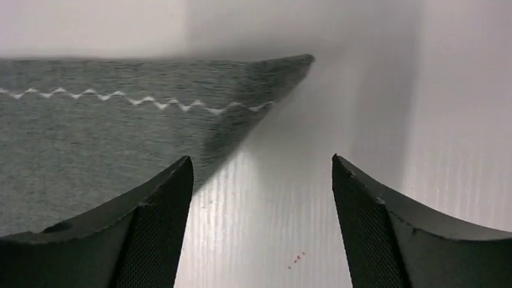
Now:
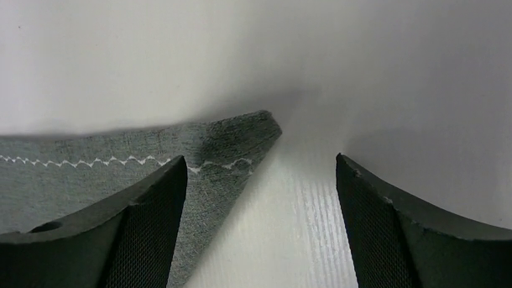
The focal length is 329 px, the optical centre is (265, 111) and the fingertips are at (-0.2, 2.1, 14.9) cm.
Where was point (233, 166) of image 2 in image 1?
[261, 109]
